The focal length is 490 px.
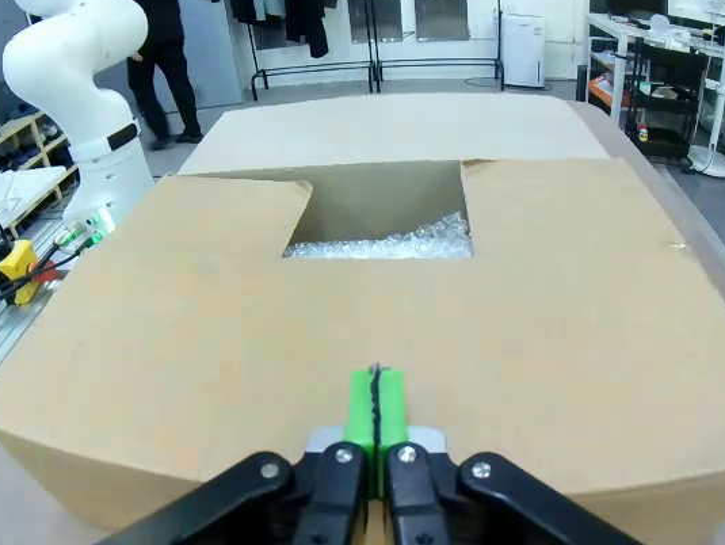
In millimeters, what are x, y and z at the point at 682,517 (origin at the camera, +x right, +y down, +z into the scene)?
(128, 98, 146)

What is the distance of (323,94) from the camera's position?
3.683 meters

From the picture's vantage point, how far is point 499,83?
11.820 ft

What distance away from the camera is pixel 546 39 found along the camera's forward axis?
344.3cm

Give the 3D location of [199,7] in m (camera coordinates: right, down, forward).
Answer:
(-1.253, -2.056, 3.225)

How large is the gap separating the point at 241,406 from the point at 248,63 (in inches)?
163.38

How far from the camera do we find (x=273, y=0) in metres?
3.304

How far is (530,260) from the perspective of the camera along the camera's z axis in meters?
0.225

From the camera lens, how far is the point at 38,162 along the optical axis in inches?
99.18

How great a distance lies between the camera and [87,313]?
213mm

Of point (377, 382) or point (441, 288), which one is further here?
point (441, 288)

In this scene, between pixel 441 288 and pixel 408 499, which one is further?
pixel 441 288

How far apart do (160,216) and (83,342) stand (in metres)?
0.132

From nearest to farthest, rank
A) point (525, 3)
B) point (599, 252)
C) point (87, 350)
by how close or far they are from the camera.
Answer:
point (87, 350), point (599, 252), point (525, 3)

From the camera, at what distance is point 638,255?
0.221 meters

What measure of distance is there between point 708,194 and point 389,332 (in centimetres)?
268.8

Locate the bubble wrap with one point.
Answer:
(388, 248)

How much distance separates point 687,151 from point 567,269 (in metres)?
2.791
